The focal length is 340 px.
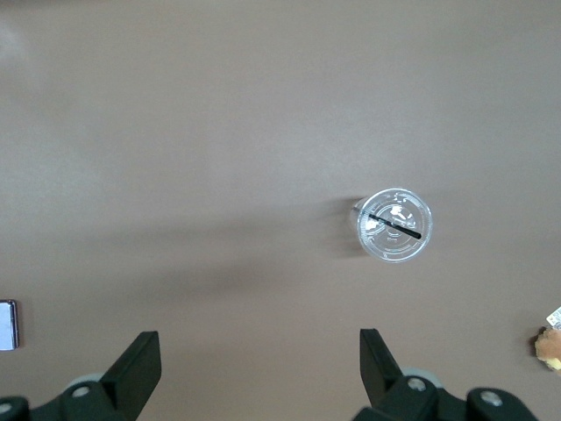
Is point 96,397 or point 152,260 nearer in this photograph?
point 96,397

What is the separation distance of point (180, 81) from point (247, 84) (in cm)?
11.2

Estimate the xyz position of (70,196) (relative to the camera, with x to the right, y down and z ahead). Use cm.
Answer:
(-36.3, -2.7, 57.6)

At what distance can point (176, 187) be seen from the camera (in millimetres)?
572

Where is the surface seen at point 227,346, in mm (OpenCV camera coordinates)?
(-97, 235, 593)

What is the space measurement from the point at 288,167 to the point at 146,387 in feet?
1.514

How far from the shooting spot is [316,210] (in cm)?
57.3

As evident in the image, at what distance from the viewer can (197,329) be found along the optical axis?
59.1cm

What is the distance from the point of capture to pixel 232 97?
0.560m

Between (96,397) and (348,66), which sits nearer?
(96,397)

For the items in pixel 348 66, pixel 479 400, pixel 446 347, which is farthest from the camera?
pixel 446 347

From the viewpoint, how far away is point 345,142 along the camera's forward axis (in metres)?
0.564

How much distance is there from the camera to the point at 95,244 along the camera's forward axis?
58.2 cm

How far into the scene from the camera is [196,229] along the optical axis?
578 mm

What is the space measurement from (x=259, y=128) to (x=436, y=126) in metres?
0.295

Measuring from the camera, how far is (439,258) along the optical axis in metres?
0.577

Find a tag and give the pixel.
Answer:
(555, 317)

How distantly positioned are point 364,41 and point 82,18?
1.520 ft
